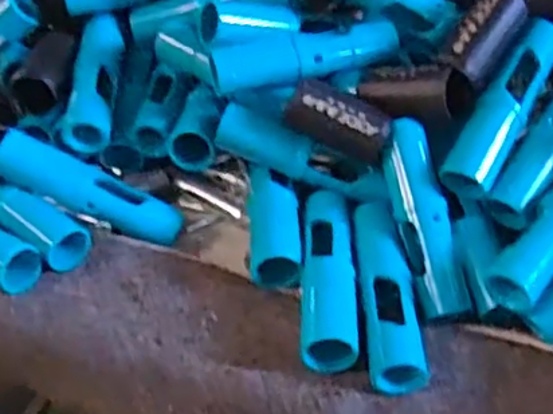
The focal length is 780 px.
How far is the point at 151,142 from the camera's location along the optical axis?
1.728 feet

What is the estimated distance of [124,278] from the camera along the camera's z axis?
48.1cm

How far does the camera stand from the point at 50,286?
1.566 feet

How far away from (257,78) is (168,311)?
151 mm

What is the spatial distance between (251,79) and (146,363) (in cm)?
18.0

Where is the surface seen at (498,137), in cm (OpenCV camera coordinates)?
(13.0, -4.1, 44.9)

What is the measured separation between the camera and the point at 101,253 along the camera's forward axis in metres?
0.50

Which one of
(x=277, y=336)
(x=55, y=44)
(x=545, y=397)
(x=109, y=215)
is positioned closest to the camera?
(x=545, y=397)

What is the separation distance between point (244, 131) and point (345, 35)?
0.296 ft

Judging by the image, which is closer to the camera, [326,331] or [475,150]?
[326,331]

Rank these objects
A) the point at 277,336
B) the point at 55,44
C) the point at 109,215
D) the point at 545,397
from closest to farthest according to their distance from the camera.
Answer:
the point at 545,397, the point at 277,336, the point at 109,215, the point at 55,44

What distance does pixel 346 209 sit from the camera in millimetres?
476

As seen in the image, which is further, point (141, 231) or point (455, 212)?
point (141, 231)

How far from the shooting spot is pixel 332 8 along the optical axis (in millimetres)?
592

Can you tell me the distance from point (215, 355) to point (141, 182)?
173 millimetres

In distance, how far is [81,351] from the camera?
1.435ft

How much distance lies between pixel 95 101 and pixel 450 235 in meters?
0.25

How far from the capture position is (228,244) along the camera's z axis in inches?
20.57

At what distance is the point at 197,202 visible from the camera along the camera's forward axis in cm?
55.3

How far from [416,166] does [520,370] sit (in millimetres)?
131

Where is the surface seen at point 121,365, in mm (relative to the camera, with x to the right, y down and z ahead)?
(-85, 87, 433)

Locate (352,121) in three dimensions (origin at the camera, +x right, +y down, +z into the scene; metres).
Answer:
(0.045, -0.051, 0.456)

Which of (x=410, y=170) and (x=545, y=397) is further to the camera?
(x=410, y=170)
